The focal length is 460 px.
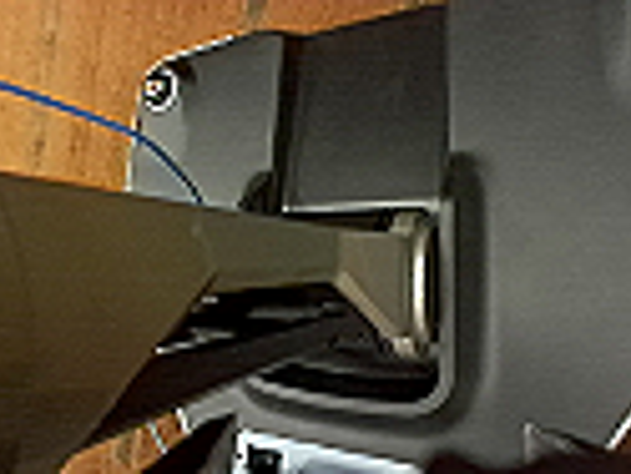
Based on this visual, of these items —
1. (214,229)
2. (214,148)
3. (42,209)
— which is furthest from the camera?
(214,148)

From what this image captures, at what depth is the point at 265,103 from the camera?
51.7 centimetres

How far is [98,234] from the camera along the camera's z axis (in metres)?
0.120

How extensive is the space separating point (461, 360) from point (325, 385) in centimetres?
12.6

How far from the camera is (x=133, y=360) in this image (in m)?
0.131

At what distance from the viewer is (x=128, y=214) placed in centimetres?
13.0

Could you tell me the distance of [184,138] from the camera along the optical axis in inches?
22.11

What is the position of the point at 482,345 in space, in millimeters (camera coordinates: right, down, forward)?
(135, 88, 369)

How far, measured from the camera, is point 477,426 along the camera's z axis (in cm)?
36.4

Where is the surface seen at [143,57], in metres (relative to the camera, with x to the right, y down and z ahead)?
(-0.380, -0.399, 1.012)

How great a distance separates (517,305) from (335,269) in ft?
0.621

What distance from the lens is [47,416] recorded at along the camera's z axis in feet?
0.365

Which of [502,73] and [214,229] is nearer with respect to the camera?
[214,229]

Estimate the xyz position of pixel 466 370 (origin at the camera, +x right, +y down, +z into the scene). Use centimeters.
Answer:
(12.2, 10.8, 36.7)

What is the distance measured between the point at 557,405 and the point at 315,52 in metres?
0.447

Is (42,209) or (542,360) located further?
(542,360)

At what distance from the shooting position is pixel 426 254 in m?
0.337

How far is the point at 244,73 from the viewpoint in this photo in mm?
538

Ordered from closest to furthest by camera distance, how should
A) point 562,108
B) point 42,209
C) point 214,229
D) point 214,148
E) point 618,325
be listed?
point 42,209 → point 214,229 → point 618,325 → point 562,108 → point 214,148

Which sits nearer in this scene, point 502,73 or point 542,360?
point 542,360

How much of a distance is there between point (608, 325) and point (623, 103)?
0.176 m

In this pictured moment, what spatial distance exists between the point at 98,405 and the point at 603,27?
0.444 m

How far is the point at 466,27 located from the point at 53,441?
1.456 ft
